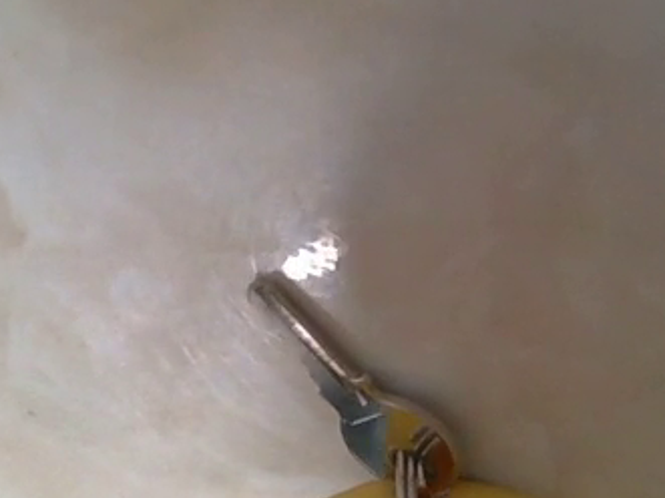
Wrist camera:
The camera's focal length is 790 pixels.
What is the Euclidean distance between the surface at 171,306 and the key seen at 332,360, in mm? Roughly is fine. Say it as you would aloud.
eighteen millimetres
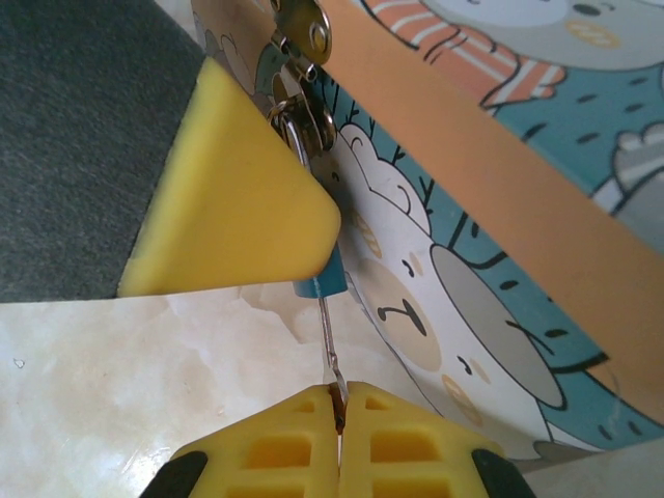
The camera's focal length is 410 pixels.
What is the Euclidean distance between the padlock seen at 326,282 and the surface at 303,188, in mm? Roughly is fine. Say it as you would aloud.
twenty-three millimetres
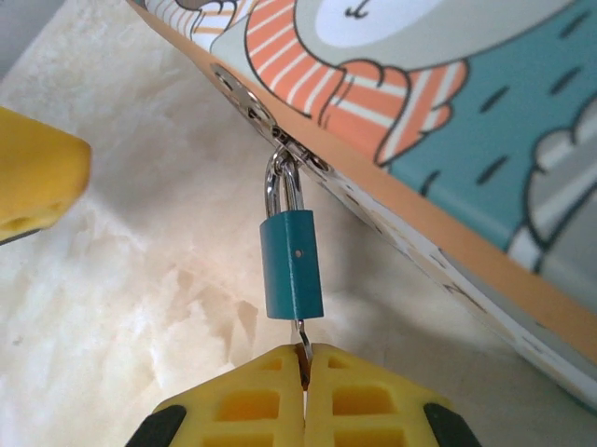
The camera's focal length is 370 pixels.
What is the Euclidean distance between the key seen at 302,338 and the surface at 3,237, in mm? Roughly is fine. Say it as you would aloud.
ninety-nine millimetres
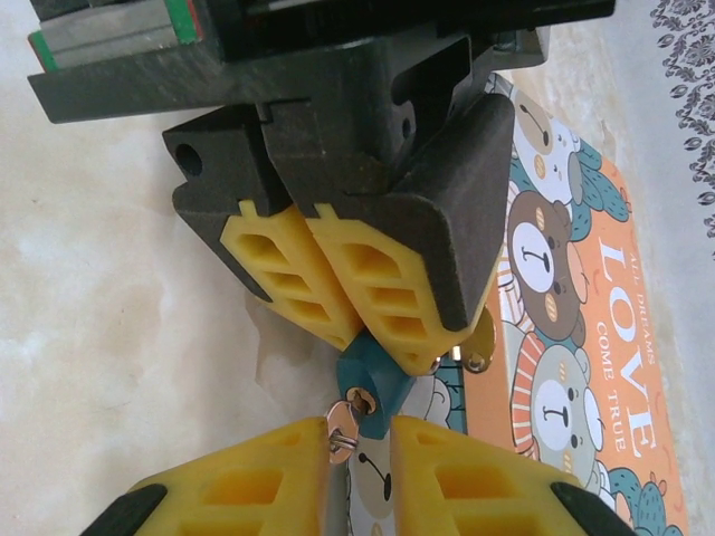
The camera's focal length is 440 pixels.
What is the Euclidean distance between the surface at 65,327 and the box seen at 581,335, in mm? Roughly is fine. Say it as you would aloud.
one hundred sixty-eight millimetres
